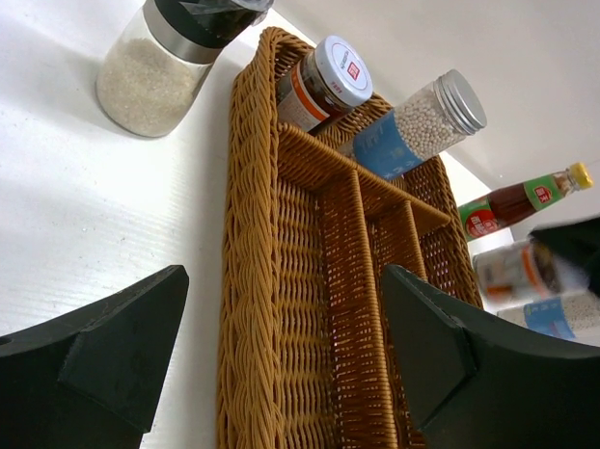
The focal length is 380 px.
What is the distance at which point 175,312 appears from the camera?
5.35 inches

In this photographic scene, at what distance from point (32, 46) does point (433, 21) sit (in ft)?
1.631

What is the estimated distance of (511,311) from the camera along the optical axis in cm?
57.3

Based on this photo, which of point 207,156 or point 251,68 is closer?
point 207,156

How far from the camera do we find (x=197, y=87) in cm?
25.6

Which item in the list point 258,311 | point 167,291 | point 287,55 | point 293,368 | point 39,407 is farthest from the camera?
point 287,55

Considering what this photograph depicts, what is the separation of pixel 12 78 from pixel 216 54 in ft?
0.416

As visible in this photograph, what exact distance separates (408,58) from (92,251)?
21.60 inches

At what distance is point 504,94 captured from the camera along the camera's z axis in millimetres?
643

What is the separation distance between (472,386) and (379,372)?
20.4 cm

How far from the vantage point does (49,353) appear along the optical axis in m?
0.068

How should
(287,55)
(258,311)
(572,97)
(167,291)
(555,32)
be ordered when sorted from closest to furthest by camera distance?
(167,291) < (258,311) < (287,55) < (555,32) < (572,97)

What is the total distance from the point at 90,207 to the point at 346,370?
214mm

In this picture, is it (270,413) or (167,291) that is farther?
(270,413)

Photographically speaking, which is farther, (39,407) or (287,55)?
(287,55)

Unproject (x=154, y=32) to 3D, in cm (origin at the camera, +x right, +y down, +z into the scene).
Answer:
(-8.4, -11.1, 21.6)

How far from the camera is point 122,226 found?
9.44 inches

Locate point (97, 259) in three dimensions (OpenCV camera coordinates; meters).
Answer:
(-0.121, 0.021, 0.221)

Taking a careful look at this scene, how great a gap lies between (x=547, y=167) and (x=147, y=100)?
837 mm

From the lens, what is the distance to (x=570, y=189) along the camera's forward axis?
1.484 feet

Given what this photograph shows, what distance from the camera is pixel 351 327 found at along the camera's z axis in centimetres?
29.4

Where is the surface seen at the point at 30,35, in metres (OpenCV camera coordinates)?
(-0.180, -0.127, 0.249)

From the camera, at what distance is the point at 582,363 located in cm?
4.4
